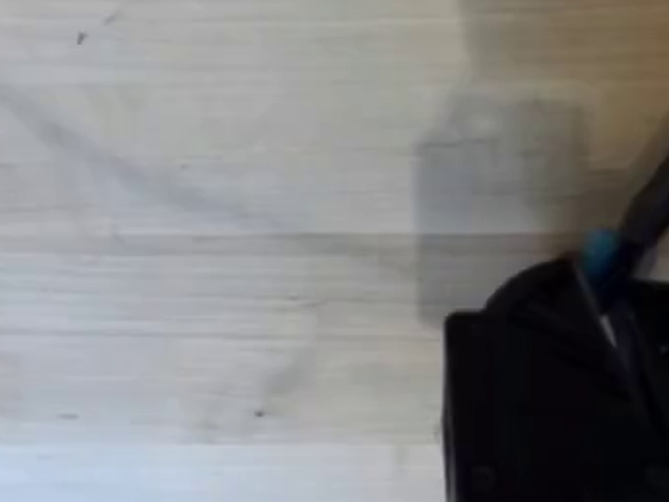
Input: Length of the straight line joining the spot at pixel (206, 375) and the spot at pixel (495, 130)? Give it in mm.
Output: roughly 124 millimeters
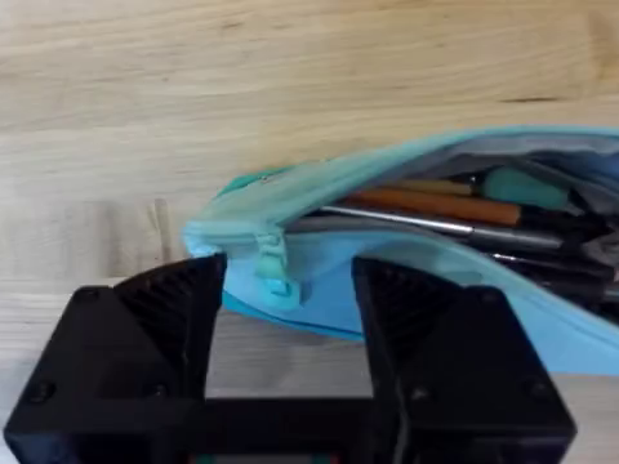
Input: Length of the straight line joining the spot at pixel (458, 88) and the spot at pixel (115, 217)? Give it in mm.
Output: roughly 213 millimeters
